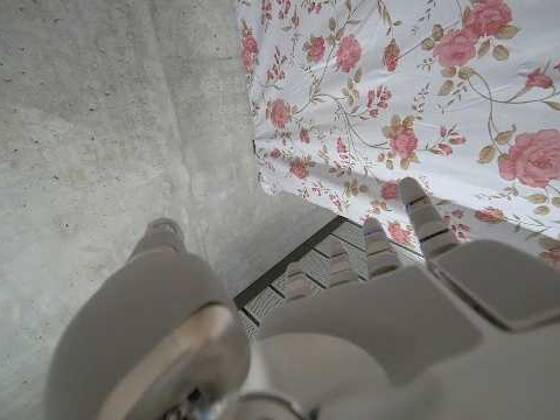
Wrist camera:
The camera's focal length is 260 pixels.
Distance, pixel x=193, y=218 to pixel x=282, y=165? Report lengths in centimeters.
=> 39.0 centimeters.
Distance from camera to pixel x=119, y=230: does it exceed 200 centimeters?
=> No.
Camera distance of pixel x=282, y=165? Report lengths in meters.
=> 0.810 meters.
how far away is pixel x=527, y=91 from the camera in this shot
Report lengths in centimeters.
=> 36.0 centimeters.
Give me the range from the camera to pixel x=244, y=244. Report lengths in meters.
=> 1.145 meters.
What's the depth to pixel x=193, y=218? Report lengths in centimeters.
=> 95.1 centimeters.
